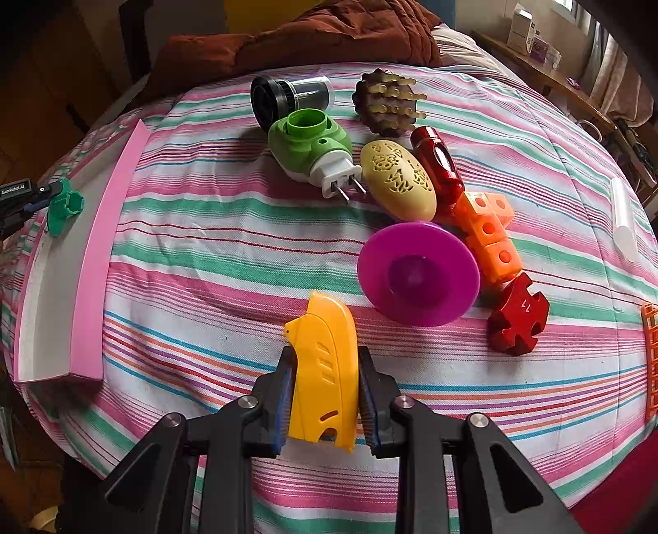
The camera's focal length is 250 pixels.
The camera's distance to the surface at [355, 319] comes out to thirteen centimetres.
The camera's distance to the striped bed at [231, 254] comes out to fifteen centimetres.
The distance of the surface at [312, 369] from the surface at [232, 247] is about nine centimetres.
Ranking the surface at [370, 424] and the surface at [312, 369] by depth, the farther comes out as the surface at [312, 369].
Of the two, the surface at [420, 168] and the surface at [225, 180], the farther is the surface at [225, 180].
